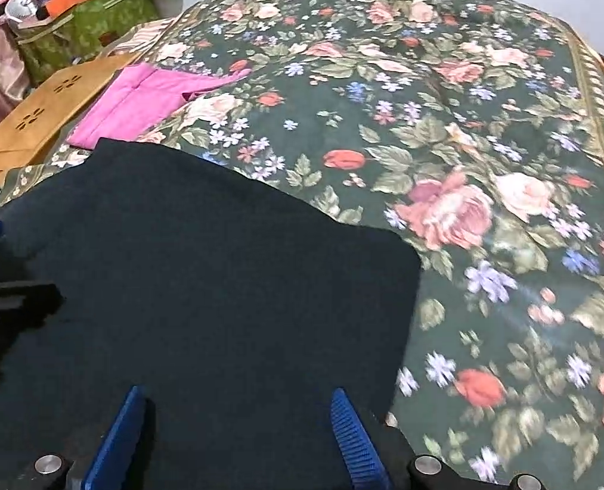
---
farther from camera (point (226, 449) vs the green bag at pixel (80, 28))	the green bag at pixel (80, 28)
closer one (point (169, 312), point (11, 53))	point (169, 312)
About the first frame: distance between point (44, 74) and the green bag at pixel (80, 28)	0.426 m
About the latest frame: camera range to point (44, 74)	1.331 m
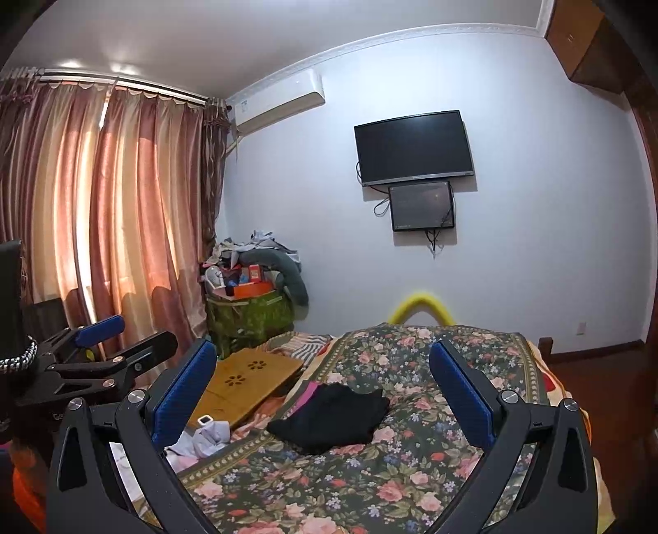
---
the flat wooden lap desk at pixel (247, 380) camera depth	0.847 m
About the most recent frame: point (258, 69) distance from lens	1.585 m
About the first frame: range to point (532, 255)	0.188 m
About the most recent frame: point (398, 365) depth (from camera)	0.784 m
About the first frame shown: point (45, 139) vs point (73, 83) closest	point (45, 139)
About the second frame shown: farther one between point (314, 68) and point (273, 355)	point (314, 68)
